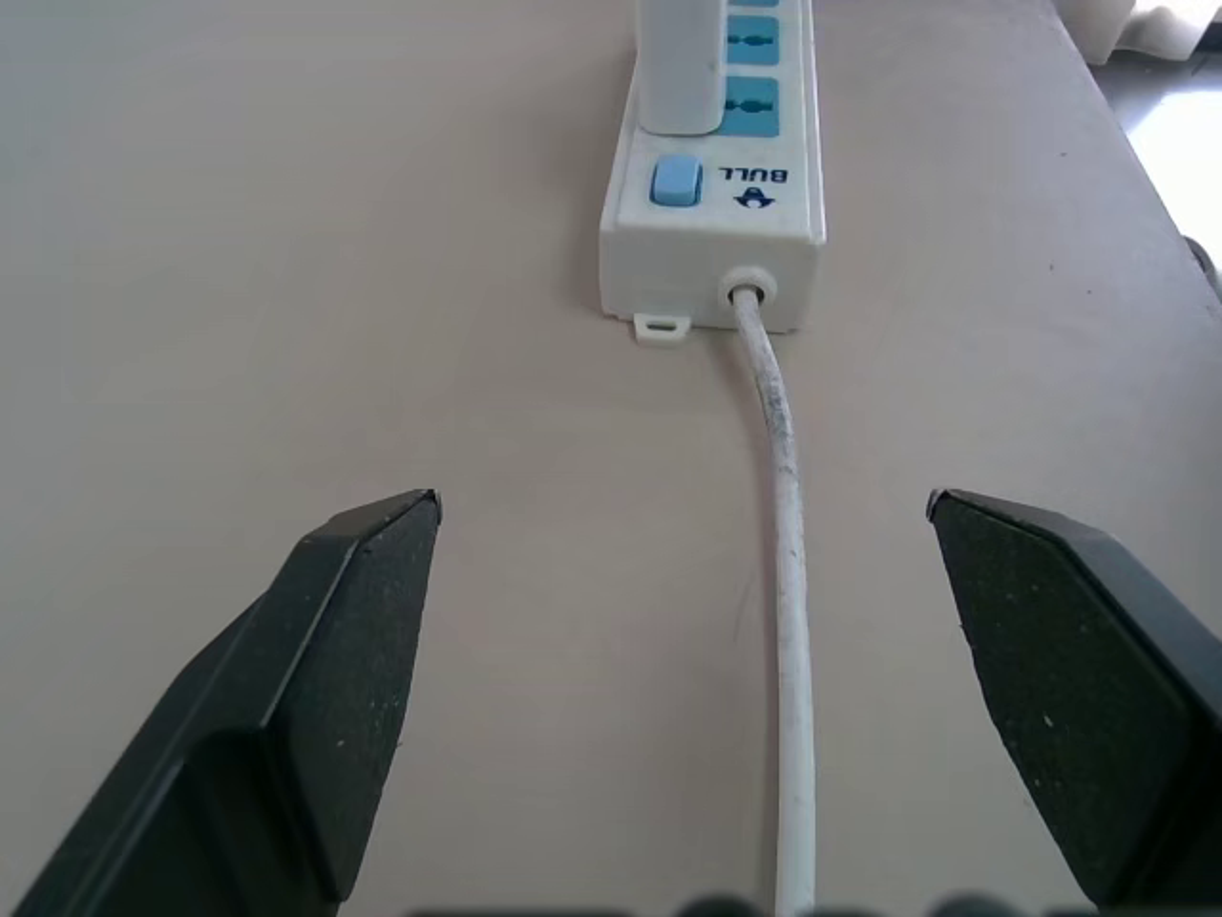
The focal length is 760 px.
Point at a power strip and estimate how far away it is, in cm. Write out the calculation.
Pixel: (711, 214)
Edges: (613, 171), (820, 171)
Size in pixels = 820 - 613 = 207 px
Real size: about 5.4 cm
Distance from the camera = focal length * real size / size in pixels = 760 * 5.4 / 207 = 19.8 cm
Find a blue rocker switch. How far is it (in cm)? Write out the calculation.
Pixel: (680, 172)
Edges: (653, 181), (701, 181)
Size in pixels = 701 - 653 = 48 px
Real size: about 1.2 cm
Distance from the camera = focal length * real size / size in pixels = 760 * 1.2 / 48 = 19.0 cm
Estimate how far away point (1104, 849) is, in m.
0.066
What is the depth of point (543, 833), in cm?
12.7
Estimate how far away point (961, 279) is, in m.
0.220
